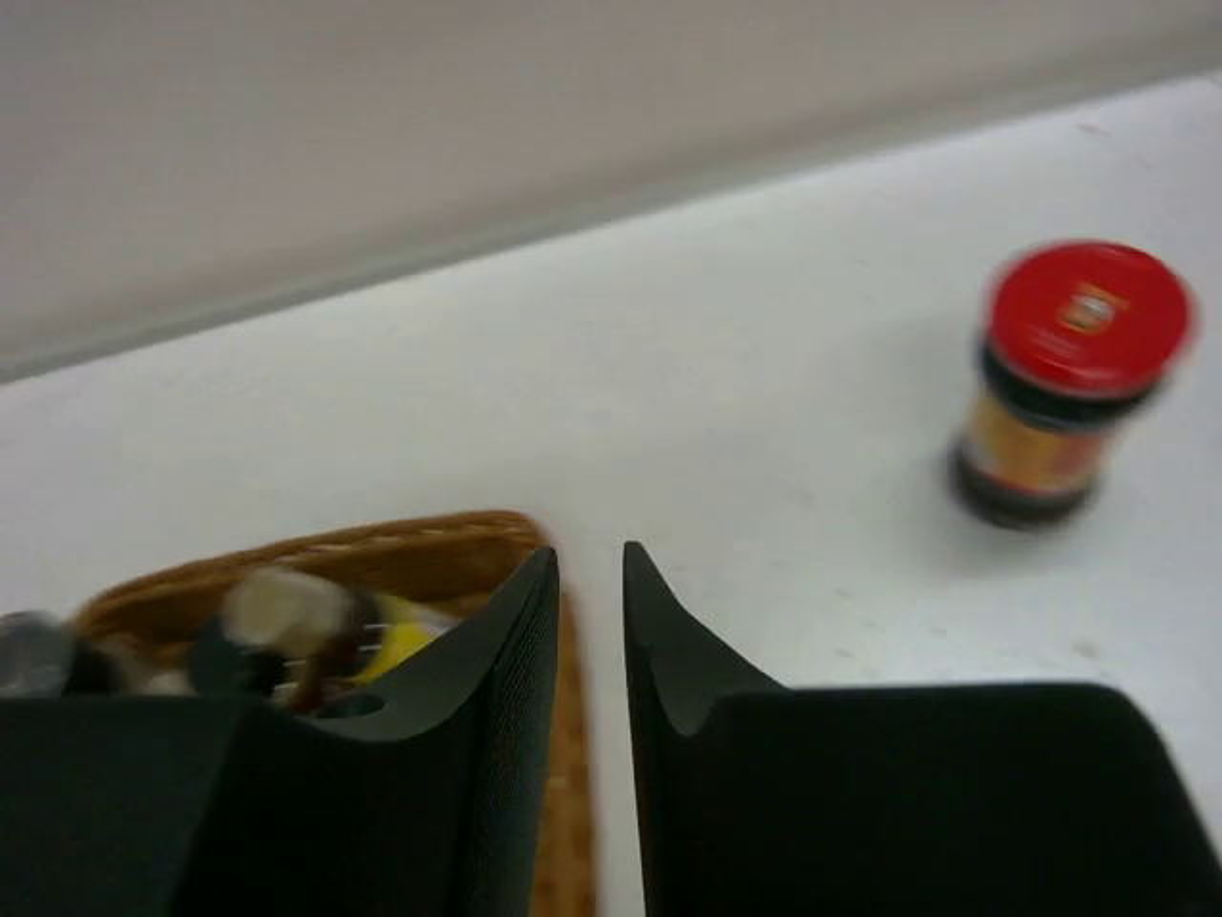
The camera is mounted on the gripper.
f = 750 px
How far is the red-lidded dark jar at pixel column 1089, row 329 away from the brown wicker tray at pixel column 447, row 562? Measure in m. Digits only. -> 0.301
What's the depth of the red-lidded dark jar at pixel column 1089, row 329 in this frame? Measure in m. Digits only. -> 0.260
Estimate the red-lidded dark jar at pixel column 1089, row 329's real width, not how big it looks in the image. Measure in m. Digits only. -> 0.056
